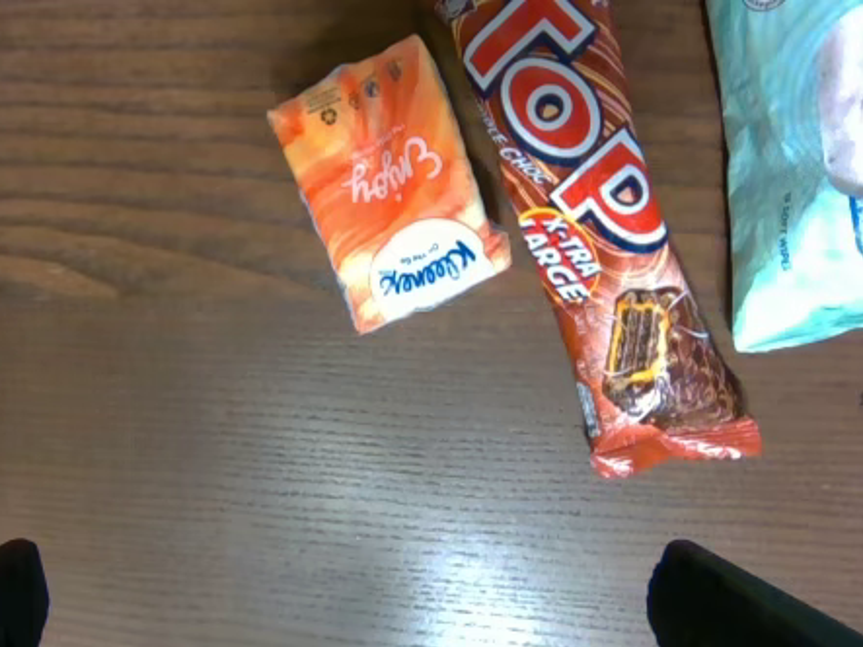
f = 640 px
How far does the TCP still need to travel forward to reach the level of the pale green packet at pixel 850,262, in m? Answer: That'd be 0.088m.
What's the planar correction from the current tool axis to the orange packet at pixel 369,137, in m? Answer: Move 0.007m to the right and 0.047m up.
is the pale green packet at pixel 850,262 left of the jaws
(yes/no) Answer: no
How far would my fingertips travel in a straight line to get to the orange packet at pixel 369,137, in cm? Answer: Around 13.0cm to the orange packet at pixel 369,137.
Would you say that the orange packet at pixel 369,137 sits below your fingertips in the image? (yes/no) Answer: No.
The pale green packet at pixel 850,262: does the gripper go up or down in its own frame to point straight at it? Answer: It's up.
